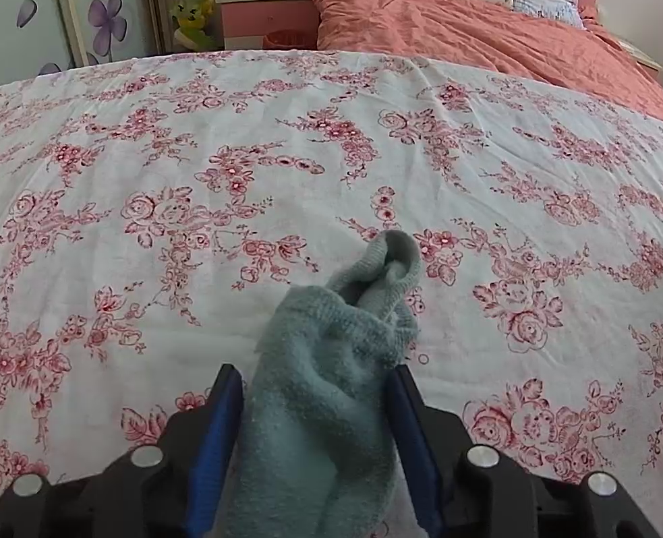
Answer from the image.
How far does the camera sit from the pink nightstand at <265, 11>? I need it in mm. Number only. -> 1493
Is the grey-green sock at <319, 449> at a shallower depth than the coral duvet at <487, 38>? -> Yes.
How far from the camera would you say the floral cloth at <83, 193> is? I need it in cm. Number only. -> 18.2
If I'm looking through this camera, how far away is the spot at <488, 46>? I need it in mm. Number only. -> 1120
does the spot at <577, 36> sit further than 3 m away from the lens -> No.
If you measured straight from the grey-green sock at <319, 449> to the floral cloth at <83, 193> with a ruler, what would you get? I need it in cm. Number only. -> 17.1
